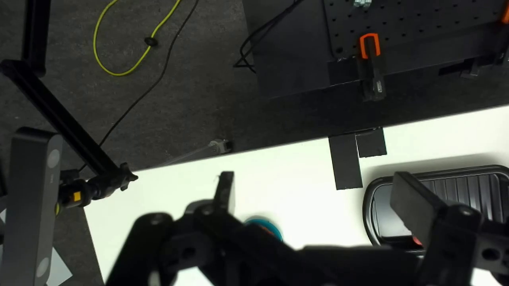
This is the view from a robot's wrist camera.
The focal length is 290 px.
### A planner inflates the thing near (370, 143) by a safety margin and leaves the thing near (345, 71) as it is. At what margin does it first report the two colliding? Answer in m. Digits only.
0.098

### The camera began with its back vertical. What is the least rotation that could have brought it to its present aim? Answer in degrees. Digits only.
71

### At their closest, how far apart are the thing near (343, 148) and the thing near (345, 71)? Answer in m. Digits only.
0.098

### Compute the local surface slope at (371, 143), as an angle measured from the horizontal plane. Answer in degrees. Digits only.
7

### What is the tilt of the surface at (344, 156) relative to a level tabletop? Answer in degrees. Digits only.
4

